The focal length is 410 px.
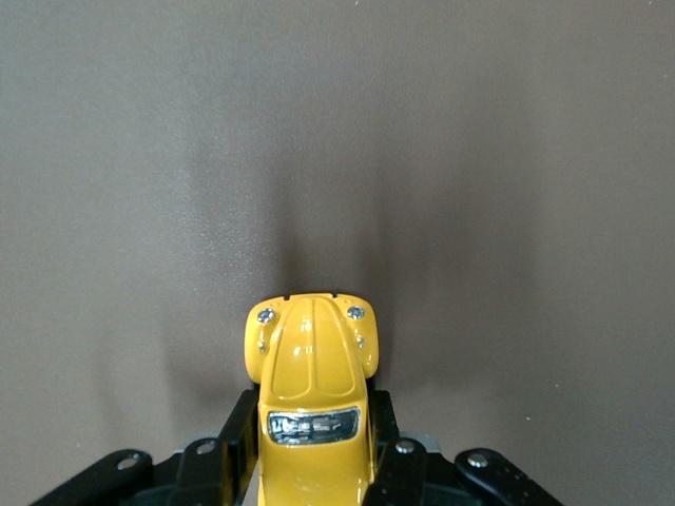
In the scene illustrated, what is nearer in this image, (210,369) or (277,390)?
(277,390)

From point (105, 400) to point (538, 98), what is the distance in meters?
0.205

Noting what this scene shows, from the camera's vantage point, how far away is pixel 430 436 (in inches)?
6.41

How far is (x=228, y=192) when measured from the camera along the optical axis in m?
0.152

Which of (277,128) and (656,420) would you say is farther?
(656,420)

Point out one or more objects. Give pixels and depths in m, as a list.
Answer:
- yellow beetle car (312, 395): 0.132 m

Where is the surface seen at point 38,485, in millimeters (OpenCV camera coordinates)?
(-119, 90, 161)

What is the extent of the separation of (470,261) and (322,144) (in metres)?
0.074

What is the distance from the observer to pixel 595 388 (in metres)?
0.175

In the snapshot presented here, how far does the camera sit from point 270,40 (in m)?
0.147

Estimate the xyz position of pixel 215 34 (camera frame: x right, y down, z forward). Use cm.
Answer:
(-4.5, -8.0, 14.5)

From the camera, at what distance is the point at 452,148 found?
15.7 centimetres

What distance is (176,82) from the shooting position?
146mm

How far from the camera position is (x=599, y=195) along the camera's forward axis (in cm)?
16.4

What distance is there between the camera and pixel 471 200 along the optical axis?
160 mm

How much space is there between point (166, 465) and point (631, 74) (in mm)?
215

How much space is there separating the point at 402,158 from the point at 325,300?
6.2 cm

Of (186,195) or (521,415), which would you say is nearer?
(186,195)
